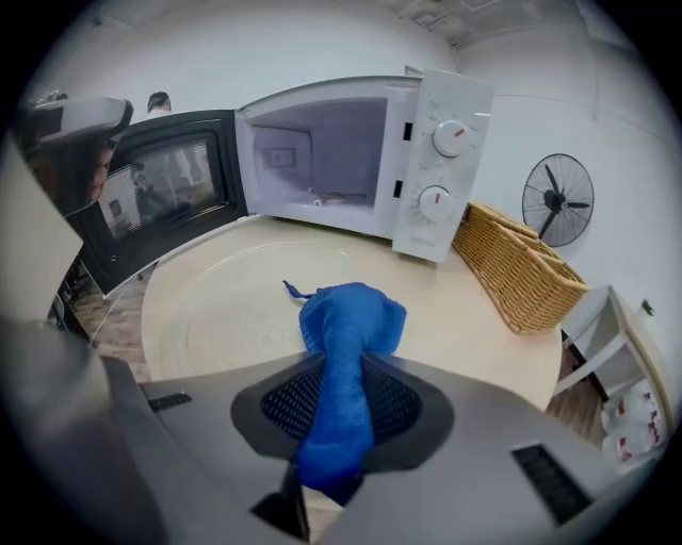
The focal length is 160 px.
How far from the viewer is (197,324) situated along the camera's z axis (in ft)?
0.442

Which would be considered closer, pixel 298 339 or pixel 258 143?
pixel 298 339

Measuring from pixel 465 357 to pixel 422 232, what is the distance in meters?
0.156

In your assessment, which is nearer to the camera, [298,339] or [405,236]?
[298,339]

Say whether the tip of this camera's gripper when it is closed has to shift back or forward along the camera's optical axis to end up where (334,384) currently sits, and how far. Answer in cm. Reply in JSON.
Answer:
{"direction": "back", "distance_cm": 2.2}

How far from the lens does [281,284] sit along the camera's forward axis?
0.190 metres

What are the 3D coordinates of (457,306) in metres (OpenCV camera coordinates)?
(0.143, 0.041, 0.176)

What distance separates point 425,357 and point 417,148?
0.735 ft

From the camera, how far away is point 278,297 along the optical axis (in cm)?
17.4

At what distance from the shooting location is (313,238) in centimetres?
28.3

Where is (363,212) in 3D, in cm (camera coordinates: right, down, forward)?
(3.5, -10.8, 27.4)

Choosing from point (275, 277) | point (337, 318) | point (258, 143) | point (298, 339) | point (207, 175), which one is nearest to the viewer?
point (337, 318)

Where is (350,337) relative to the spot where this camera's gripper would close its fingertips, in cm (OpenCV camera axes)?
(1.1, -1.1, -0.6)

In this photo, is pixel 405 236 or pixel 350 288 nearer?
pixel 350 288

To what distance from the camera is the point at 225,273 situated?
0.200 m

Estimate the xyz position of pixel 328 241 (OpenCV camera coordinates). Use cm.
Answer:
(-2.7, -5.7, 27.8)

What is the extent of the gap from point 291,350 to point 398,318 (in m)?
0.094

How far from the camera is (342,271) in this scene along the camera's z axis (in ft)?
0.708

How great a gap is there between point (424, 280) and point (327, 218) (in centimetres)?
19.5

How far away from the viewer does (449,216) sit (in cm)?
16.7

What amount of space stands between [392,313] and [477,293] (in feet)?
0.576

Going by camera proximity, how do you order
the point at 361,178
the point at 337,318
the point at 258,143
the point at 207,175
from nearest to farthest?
the point at 337,318 < the point at 207,175 < the point at 258,143 < the point at 361,178

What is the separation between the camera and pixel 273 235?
0.288 meters

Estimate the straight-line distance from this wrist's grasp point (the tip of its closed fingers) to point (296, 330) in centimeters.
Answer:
5.4

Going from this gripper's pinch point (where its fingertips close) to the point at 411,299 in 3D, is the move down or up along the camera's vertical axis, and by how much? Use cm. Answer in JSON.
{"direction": "up", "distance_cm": 2.2}

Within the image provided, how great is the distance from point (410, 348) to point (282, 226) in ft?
1.043

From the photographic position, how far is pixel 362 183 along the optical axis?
1.337 ft
